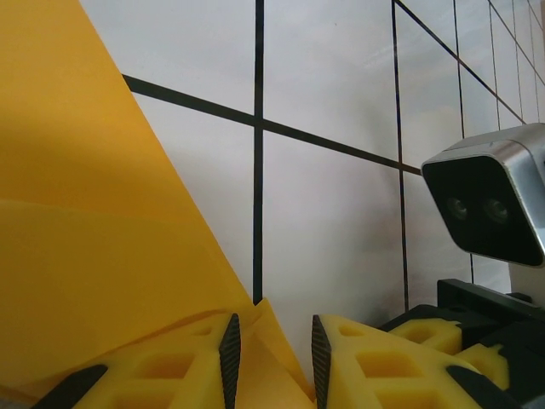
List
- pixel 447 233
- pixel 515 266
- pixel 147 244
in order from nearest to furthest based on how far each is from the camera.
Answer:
1. pixel 147 244
2. pixel 515 266
3. pixel 447 233

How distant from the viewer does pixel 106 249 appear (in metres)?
0.07

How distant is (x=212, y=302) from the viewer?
93 mm

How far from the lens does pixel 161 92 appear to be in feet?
0.31

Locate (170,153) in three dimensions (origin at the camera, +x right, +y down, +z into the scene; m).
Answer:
(-0.028, -0.015, 0.094)

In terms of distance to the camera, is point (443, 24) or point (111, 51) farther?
point (443, 24)

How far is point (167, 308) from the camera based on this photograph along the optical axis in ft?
0.27

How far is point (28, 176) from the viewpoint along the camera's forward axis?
0.07m

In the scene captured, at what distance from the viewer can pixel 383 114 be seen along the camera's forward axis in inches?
6.86

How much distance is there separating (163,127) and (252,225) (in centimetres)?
4.1

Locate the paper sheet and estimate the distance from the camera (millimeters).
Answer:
[102, 256], 74 millimeters

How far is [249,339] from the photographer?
10.2 cm

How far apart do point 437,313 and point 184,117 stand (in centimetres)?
12.0

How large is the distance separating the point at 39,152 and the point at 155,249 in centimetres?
3.2

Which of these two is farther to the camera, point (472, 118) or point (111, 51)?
point (472, 118)

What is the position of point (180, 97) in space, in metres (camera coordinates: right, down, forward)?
(-0.026, -0.032, 0.097)

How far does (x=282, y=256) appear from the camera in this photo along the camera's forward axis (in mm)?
119
